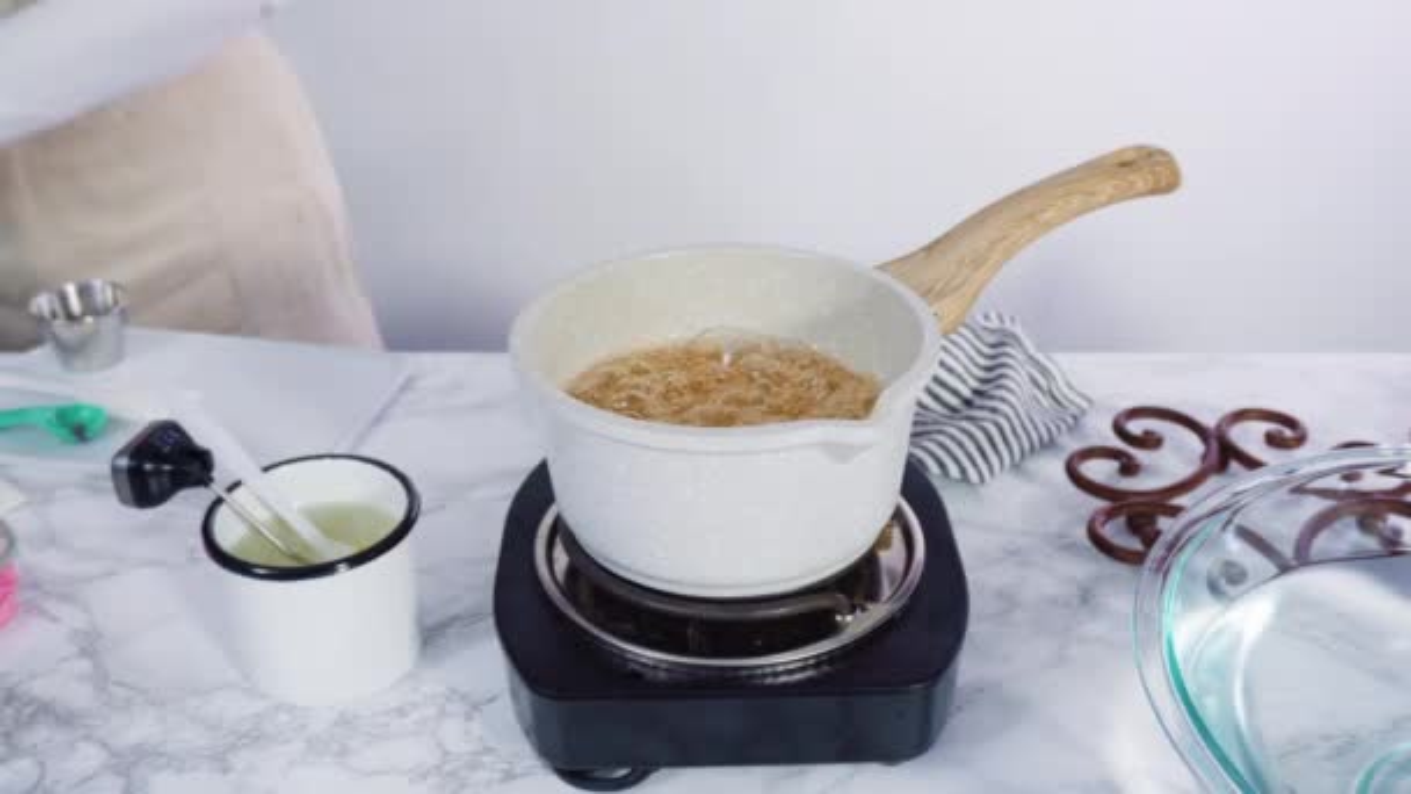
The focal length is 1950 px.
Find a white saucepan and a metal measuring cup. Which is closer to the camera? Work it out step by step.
White saucepan: at (771, 467), depth ≈ 73.8 cm
Metal measuring cup: at (84, 323), depth ≈ 106.9 cm
Compare the depths: 73.8 < 106.9
Answer: white saucepan
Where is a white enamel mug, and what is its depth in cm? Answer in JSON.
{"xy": [323, 597], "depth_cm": 81.0}
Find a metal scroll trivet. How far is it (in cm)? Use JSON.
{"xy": [1214, 463], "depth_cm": 96.7}
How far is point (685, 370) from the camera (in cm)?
85.6
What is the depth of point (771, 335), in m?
0.881
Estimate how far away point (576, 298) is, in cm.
84.0
